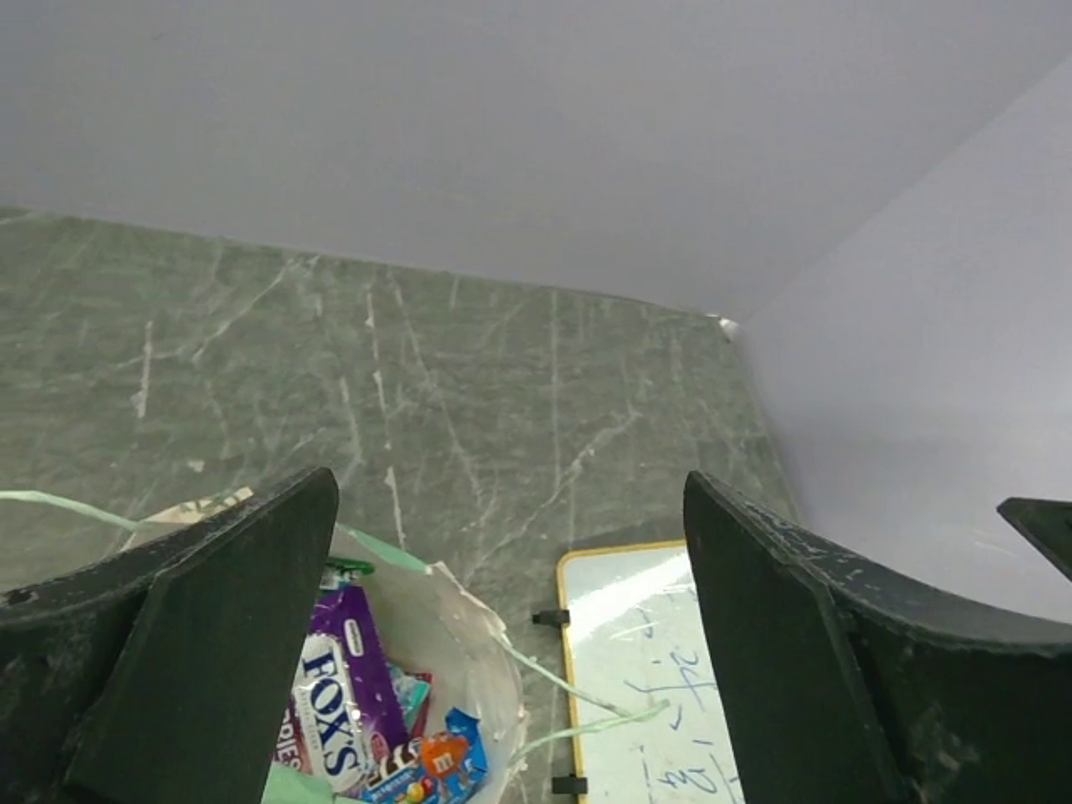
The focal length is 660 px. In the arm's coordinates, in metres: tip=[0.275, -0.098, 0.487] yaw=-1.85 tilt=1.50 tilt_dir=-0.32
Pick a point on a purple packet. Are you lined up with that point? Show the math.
Purple packet: pixel (344, 679)
Going straight down, the gripper lands at: (244, 749)
Offset right in the picture ≈ 0.033 m
Offset up in the picture ≈ 0.026 m
Picture right, in the arm's axes = (cos(yaw), sin(yaw)) = (cos(-1.85), sin(-1.85)) = (-0.276, -0.961)
Picture up, in the arm's axes = (-sin(yaw), cos(yaw)) = (0.961, -0.276)
Move = offset right * picture right + offset up * picture up = 0.033 * (-0.276, -0.961) + 0.026 * (0.961, -0.276) = (0.016, -0.039) m
New position = tip + move = (0.275, -0.098) + (0.016, -0.039) = (0.291, -0.137) m
Length of the move = sqrt(0.016^2 + (-0.039)^2) = 0.042 m
Lined up (within 0.02 m)? 0.042 >= 0.02, so no
